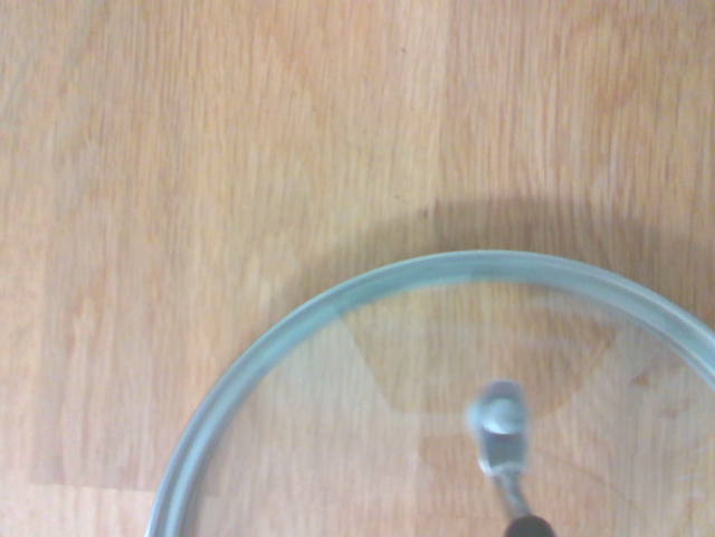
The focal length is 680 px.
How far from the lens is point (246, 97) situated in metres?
0.182

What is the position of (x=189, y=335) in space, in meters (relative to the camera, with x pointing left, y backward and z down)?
(0.046, -0.183, 0.020)

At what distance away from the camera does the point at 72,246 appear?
0.183 metres

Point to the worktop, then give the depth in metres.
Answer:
(222,145), 0.182 metres

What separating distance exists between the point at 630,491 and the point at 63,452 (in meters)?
0.151

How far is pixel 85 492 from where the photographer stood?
0.183 meters

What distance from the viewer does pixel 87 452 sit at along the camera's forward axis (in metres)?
0.183

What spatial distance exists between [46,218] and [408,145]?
0.099m

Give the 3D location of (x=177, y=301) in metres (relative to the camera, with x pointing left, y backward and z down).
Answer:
(0.049, -0.183, 0.011)

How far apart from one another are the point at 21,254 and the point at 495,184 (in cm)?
12.8

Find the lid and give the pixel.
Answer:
(370, 424)

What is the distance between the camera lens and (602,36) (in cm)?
17.9

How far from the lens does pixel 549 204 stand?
17.9cm

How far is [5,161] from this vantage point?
18.4cm

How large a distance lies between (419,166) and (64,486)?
0.419ft

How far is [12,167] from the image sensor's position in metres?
0.184
